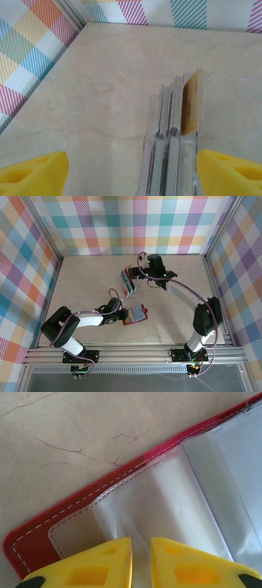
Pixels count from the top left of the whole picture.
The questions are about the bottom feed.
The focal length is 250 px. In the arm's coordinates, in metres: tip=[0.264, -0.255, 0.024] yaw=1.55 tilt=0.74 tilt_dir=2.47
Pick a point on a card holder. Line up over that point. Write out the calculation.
Card holder: pixel (129, 474)
Going straight down, the gripper lands at: (132, 546)
Gap right in the picture ≈ -0.002 m
Gap up in the picture ≈ 0.029 m
Picture right, in the arm's axes = (cos(yaw), sin(yaw)) = (cos(1.55), sin(1.55)) = (0.021, 1.000)
Picture up, in the arm's axes = (-sin(yaw), cos(yaw)) = (-1.000, 0.021)
Move = gap right × picture right + gap up × picture up = -0.002 × (0.021, 1.000) + 0.029 × (-1.000, 0.021) = (-0.029, -0.001) m
Target = tip + move = (0.264, -0.255) + (-0.029, -0.001) = (0.235, -0.256) m
Distance to move = √((-0.029)² + (-0.001)²) = 0.029 m
Lined up to begin with (within 0.02 m)? 0.029 ≥ 0.02, so no
